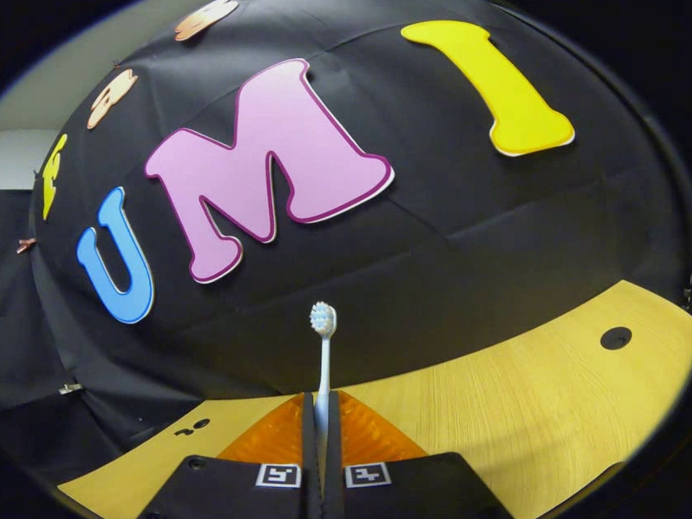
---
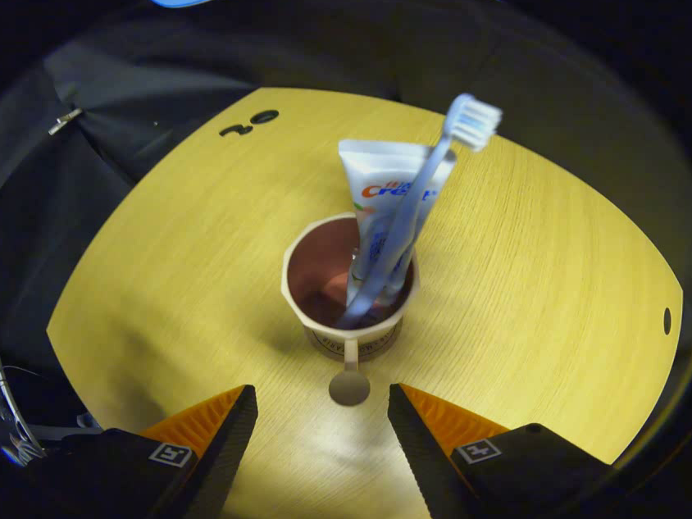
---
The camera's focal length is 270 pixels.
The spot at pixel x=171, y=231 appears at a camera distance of 310 millimeters.
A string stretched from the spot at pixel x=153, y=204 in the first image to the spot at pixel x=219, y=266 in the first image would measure 197 millimeters.
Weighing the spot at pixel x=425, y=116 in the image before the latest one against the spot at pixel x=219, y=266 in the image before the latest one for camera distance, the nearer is the spot at pixel x=425, y=116 in the image before the latest one.
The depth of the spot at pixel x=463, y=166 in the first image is 300 millimeters.
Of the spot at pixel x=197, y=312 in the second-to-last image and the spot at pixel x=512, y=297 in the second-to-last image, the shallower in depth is the spot at pixel x=512, y=297 in the second-to-last image.
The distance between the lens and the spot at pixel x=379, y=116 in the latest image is 370 millimeters.
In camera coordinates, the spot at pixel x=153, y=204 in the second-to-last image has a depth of 383 millimeters.
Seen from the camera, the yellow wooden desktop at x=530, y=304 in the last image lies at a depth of 232 millimeters.
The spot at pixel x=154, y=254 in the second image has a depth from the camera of 296 millimeters.
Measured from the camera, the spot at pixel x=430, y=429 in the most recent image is 86 millimeters away.
